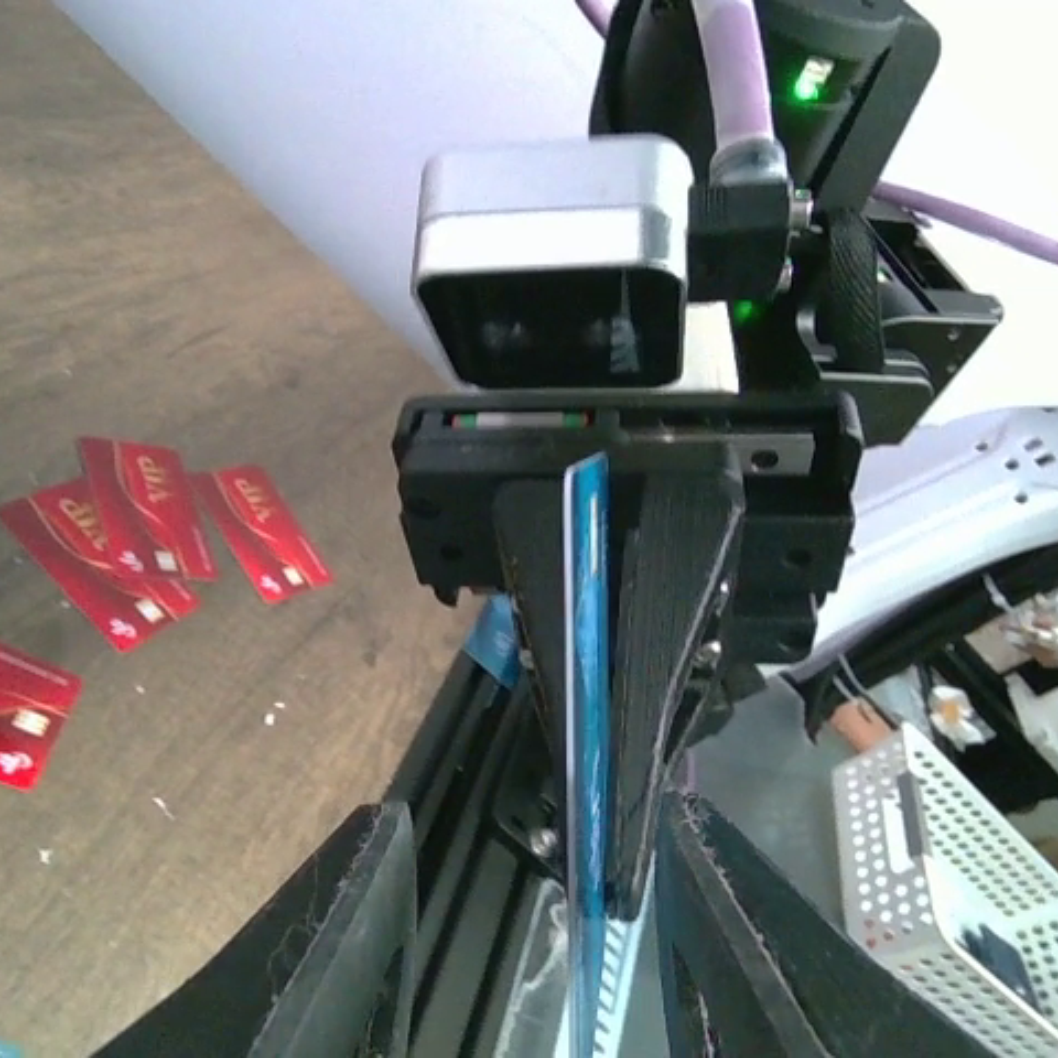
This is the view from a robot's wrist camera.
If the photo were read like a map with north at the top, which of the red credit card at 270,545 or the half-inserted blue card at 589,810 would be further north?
the red credit card
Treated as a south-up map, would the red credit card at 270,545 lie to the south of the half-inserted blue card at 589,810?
yes
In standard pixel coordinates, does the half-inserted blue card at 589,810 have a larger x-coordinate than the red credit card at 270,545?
yes
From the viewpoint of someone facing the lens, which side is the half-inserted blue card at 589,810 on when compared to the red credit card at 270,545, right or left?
left
